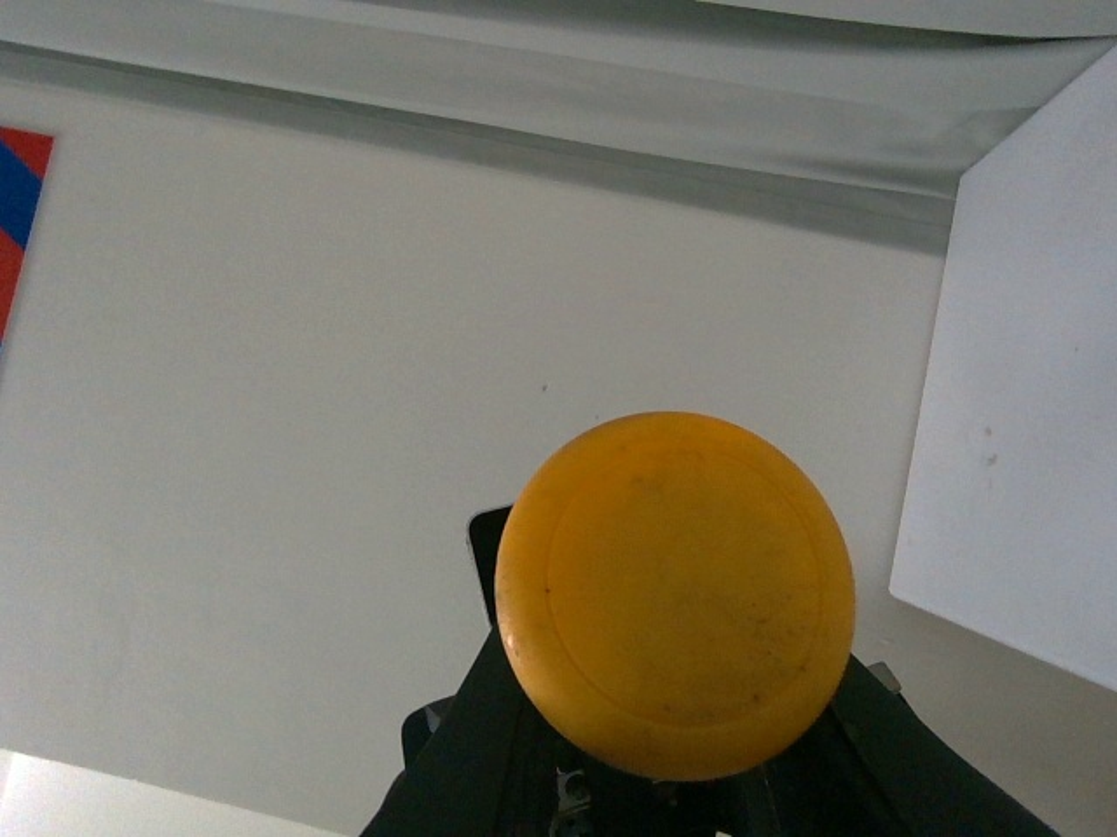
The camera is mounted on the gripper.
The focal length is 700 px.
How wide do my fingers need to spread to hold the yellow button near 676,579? 35mm
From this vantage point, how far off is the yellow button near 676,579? 66mm
